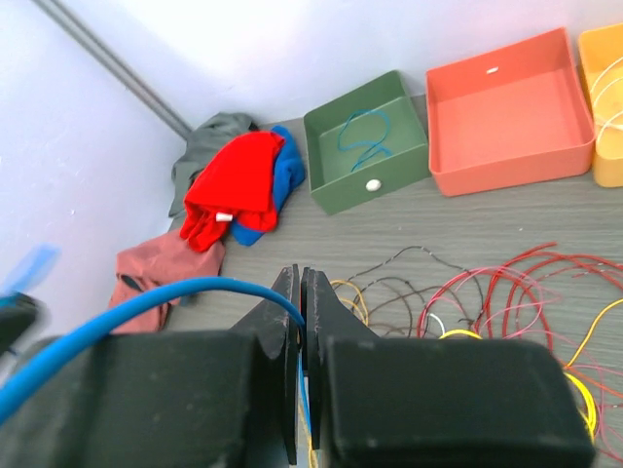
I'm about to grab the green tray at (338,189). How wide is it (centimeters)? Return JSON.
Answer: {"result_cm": 19.5}
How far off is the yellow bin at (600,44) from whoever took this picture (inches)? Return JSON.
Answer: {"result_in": 19.0}
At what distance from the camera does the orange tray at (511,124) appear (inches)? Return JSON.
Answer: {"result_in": 21.2}
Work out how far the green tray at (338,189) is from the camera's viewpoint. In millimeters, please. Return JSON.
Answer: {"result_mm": 571}
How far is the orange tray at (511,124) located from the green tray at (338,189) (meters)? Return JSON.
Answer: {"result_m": 0.263}
